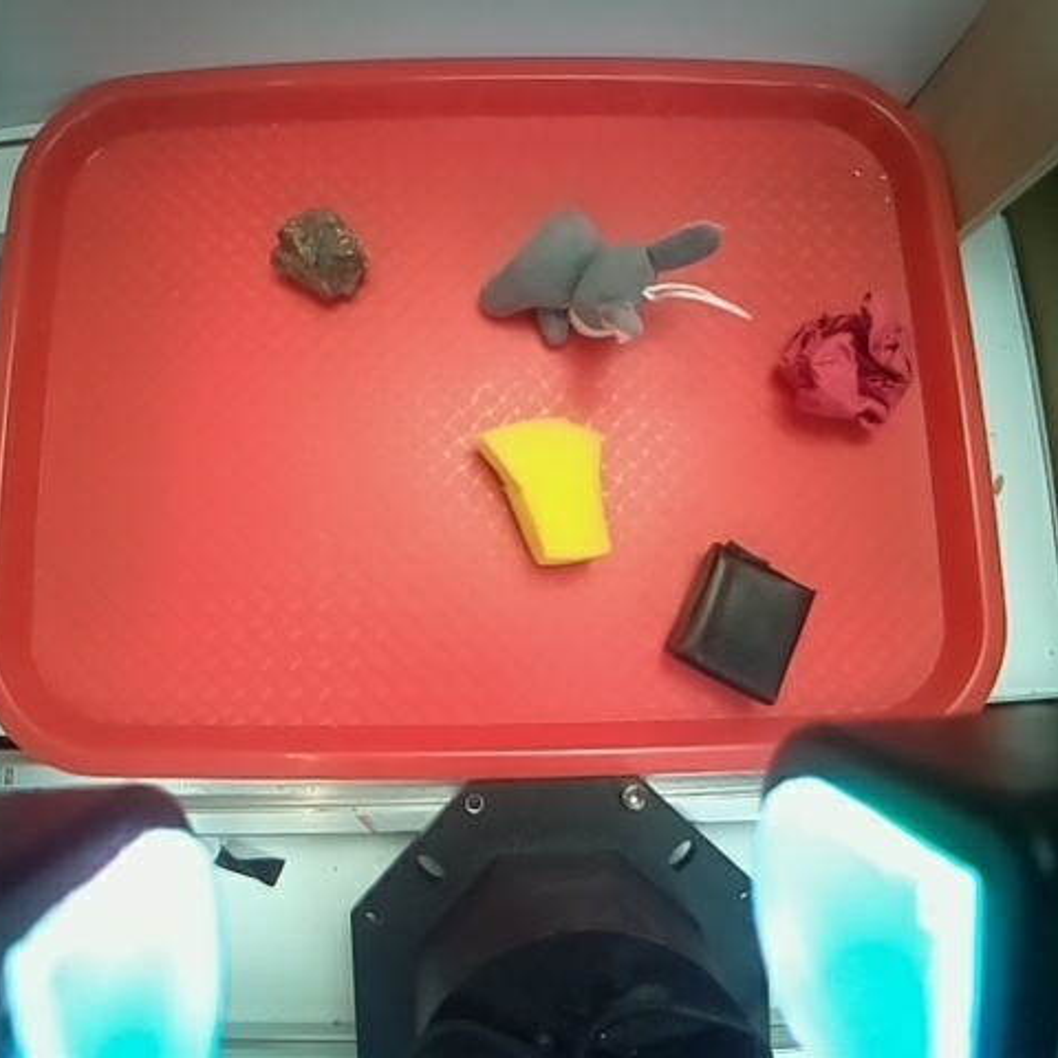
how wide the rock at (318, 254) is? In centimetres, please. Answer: 3.7 cm
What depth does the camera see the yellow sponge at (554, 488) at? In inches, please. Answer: 10.3 in
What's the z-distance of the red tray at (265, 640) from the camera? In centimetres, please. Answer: 28.3 cm
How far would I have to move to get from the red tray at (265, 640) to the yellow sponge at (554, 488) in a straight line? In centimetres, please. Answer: 12.7 cm
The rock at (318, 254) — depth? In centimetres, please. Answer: 28.4 cm
